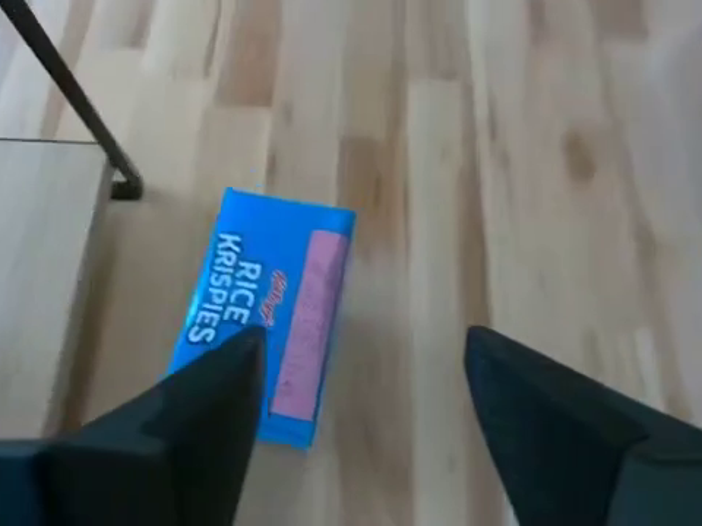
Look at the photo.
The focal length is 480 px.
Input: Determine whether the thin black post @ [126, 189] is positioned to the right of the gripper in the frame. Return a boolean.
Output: False
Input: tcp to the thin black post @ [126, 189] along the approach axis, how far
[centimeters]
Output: 18.0
